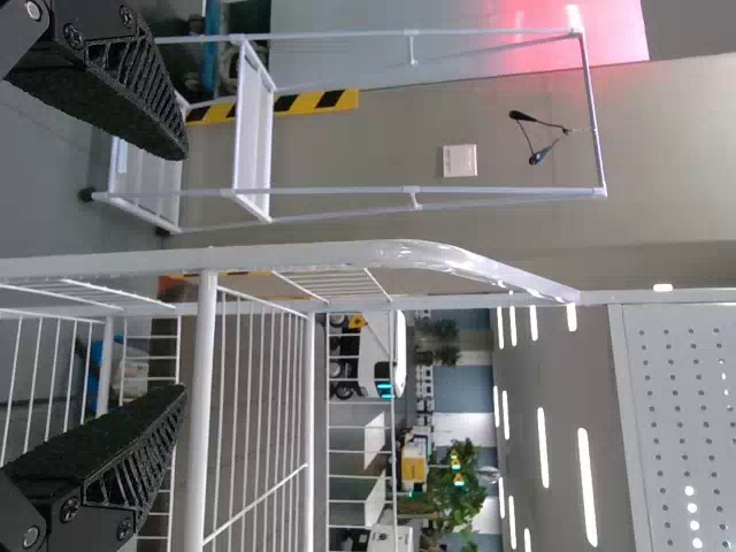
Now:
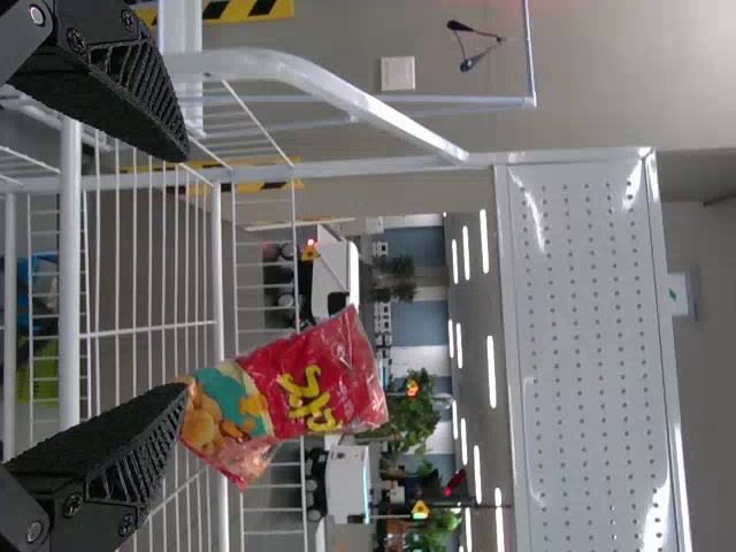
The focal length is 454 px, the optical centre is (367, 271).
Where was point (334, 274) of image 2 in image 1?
[381, 343]
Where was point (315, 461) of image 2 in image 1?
[356, 541]
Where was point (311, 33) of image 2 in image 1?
[374, 123]
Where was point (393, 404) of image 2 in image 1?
[436, 476]
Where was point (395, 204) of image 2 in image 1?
[452, 283]
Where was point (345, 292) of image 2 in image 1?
[392, 362]
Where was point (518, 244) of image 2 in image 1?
[639, 393]
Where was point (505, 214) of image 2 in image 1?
[623, 359]
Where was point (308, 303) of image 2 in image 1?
[355, 372]
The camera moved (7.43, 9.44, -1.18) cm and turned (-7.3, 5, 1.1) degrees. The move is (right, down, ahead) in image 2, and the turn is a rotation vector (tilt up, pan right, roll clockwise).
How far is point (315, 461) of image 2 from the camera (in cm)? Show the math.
Same point in image 1: (356, 541)
Lens distortion: small
Without the rotation = (356, 541) rotated by (7.3, -5, -1.1) degrees = (322, 469)
Disparity in y = 469 - 461 = 8 px, too small to triangulate
Depth ≈ 472.2 cm
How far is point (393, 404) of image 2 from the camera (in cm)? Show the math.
Same point in image 1: (436, 476)
Lens distortion: small
Without the rotation = (436, 476) rotated by (7.3, -5, -1.1) degrees = (397, 407)
Disparity in x = 397 - 393 = 4 px, too small to triangulate
Depth ≈ 875.1 cm
